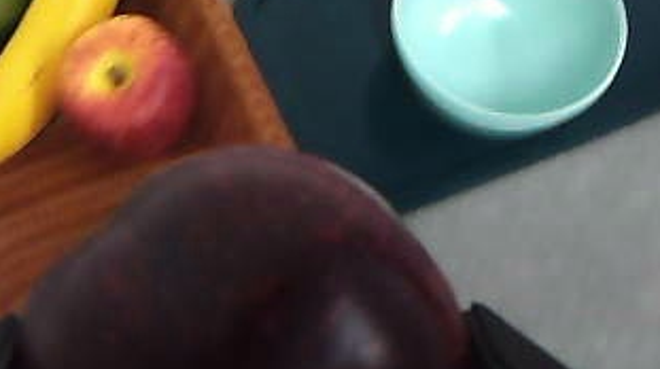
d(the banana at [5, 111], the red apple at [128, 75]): 66 mm
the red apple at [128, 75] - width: 70 mm
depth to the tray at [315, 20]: 576 mm
